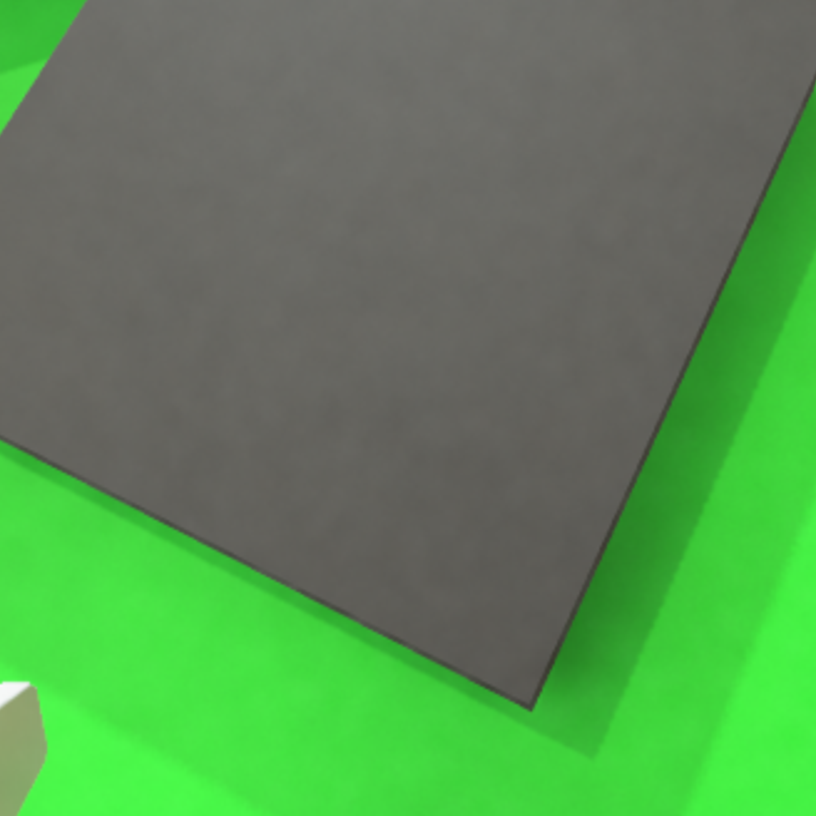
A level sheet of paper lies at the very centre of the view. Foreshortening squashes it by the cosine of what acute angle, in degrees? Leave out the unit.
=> 18
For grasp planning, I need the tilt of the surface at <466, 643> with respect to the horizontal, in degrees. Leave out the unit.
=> 0
